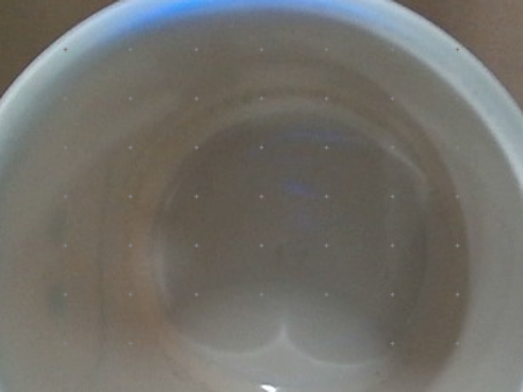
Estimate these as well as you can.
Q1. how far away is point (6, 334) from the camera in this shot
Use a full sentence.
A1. Point (6, 334) lies at roughly 12.6cm from the camera.

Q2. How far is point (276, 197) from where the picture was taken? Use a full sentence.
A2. The estimated depth of point (276, 197) from the camera is 18.4cm.

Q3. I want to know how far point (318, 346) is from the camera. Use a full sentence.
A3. From the lens, point (318, 346) is about 18.2cm away.

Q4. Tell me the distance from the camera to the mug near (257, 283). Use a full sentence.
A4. The camera is separated from the mug near (257, 283) by 18.5cm.

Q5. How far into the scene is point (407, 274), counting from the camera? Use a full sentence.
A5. By my estimate, point (407, 274) is 18.1cm from the camera.

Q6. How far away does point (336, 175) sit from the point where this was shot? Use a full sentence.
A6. The camera is separated from point (336, 175) by 18.2cm.

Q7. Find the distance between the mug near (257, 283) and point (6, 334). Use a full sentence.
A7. The vector from the mug near (257, 283) to point (6, 334) has a length of 7.3cm.

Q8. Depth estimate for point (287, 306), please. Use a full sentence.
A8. The estimated depth of point (287, 306) from the camera is 18.4cm.

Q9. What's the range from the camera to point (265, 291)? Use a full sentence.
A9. The depth at point (265, 291) is 18.4cm.

